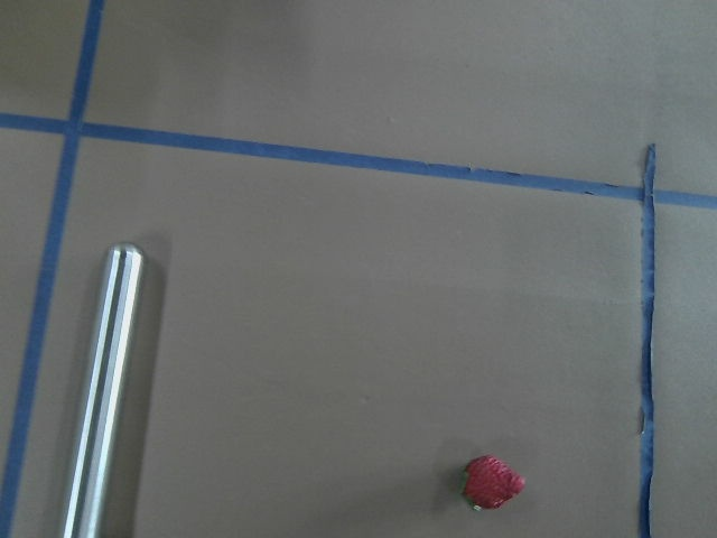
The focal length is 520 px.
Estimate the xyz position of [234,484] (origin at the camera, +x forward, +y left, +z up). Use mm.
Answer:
(320, 76, -130)

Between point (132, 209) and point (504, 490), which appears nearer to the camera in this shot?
point (504, 490)

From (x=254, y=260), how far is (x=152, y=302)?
0.07 metres

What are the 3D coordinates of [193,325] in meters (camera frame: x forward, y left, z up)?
(0.330, 0.105, -0.034)

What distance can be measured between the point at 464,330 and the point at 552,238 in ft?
0.30

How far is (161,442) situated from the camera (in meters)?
0.32

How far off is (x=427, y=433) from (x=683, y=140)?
289 millimetres

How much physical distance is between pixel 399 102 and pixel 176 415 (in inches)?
10.04

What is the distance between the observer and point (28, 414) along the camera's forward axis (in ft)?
1.02

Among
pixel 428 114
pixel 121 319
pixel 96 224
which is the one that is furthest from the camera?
pixel 428 114

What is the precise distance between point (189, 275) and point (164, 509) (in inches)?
5.61

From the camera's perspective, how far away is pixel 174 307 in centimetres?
33.0

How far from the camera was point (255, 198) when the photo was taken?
346 millimetres

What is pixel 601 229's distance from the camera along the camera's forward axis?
1.220 feet

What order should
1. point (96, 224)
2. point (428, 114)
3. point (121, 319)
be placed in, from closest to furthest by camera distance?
point (121, 319), point (96, 224), point (428, 114)

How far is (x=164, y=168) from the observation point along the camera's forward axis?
34.1 cm

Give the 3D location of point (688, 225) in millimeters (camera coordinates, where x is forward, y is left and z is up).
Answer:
(380, -241, 34)

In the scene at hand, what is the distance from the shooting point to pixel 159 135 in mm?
344

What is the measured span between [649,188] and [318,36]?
0.26m

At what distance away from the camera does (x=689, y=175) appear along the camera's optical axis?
38.6 centimetres

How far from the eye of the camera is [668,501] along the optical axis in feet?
1.15

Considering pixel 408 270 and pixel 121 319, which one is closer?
pixel 121 319

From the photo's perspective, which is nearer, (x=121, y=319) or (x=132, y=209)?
(x=121, y=319)
